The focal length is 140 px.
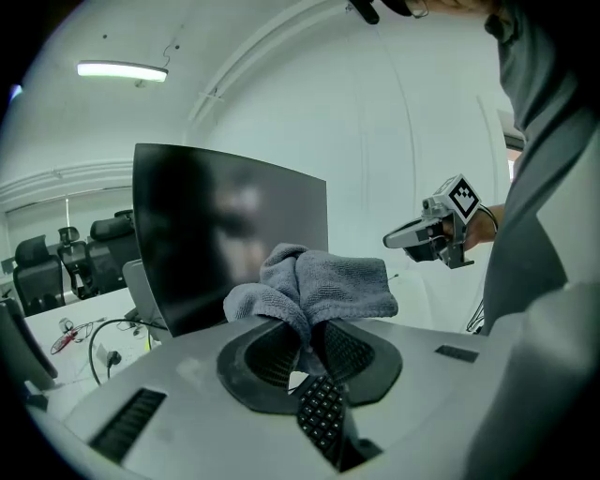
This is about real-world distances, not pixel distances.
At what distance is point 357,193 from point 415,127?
0.555 meters

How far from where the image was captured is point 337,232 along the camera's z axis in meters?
0.972

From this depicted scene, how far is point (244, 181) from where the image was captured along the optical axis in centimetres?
27.0

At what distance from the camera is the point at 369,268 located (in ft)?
0.355

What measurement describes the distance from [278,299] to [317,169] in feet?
3.515

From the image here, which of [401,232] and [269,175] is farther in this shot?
[269,175]

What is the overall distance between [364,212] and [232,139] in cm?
198.2

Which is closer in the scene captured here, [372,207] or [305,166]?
[372,207]

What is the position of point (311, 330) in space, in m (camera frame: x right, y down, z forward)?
(0.007, 0.067, 0.093)

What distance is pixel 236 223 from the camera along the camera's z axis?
0.266 m

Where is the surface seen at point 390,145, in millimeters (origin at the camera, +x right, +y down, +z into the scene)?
(534, -563, 676)

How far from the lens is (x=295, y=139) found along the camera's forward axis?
105.5 centimetres

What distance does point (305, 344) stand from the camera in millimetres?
91

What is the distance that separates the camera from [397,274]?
68.6cm

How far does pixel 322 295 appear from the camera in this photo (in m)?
0.098

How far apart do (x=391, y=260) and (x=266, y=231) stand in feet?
2.602

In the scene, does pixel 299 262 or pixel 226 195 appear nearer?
pixel 299 262

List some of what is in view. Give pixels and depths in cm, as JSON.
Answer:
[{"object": "cloth", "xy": [320, 286], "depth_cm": 10.0}]
